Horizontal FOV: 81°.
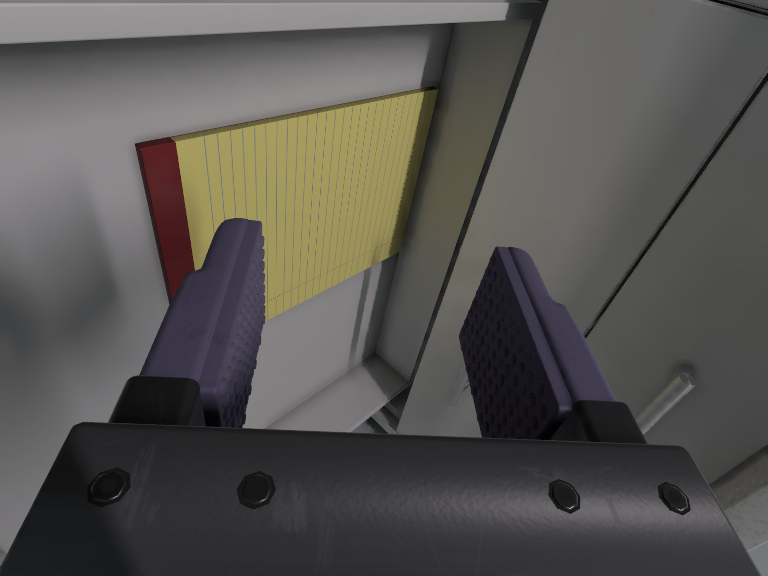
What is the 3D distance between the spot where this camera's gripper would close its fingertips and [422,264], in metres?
0.460

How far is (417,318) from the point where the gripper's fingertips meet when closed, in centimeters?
51.1

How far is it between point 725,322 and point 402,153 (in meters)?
0.318

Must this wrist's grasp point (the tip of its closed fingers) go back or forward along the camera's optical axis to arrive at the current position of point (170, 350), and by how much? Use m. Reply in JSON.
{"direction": "back", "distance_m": 0.052}

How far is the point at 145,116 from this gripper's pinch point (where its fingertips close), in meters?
0.225

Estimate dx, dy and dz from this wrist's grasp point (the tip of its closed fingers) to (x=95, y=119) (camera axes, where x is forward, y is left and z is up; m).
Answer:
(0.122, 0.160, 0.095)

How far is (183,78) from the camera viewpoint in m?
0.276

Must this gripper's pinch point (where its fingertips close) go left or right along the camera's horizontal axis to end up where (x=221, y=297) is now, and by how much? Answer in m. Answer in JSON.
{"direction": "left", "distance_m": 0.030}

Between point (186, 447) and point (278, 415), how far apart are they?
0.598m

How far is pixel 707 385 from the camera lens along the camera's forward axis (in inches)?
13.49

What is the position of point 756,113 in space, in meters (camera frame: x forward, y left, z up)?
(0.263, -0.219, 0.102)

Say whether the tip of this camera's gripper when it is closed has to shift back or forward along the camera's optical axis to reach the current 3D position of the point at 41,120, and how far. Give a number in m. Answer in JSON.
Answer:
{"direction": "forward", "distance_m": 0.105}

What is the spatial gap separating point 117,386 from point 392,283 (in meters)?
0.369

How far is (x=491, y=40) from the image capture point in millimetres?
409

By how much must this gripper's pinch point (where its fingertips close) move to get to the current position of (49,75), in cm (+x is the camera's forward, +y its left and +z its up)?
(9.6, 16.7, 10.7)

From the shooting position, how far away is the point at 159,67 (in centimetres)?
26.3

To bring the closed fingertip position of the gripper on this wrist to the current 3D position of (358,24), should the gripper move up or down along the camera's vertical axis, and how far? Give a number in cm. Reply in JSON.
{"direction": "up", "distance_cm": 14.7}

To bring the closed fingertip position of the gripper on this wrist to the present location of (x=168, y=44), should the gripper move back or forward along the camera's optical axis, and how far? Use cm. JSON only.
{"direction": "forward", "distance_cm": 12.8}

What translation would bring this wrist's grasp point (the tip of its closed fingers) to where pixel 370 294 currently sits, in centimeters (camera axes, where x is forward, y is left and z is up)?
(48.8, 1.5, -1.0)

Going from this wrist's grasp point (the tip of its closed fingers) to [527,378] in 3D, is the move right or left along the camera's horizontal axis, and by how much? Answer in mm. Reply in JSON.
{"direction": "right", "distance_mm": 34}
